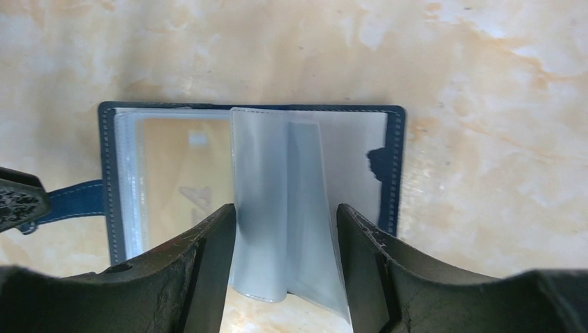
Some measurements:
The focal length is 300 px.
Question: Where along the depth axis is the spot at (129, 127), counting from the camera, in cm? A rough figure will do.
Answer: Approx. 15 cm.

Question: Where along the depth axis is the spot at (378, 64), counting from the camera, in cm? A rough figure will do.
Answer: Approx. 15 cm.

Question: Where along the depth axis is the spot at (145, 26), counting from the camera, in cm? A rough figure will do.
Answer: Approx. 16 cm.

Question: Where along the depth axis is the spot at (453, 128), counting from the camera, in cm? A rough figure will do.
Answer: Approx. 15 cm.

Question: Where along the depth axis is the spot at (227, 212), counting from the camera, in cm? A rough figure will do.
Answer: Approx. 13 cm.

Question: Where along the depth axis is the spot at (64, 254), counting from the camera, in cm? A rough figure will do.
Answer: Approx. 19 cm.

